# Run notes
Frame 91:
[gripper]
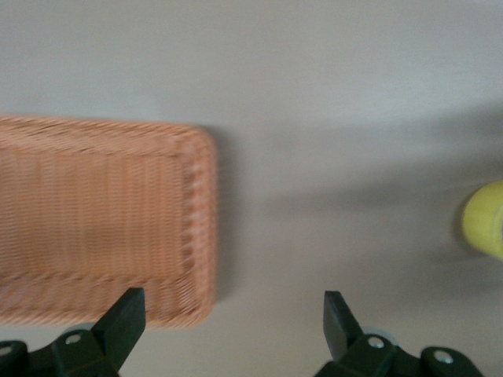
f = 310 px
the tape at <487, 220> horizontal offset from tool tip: 12.2 inches to the right
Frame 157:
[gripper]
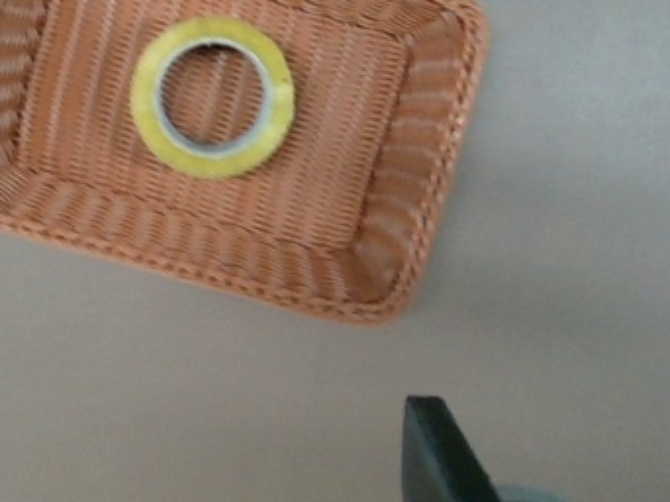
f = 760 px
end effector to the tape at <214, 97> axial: 16.6 inches
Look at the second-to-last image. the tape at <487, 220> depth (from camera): 15.2 inches
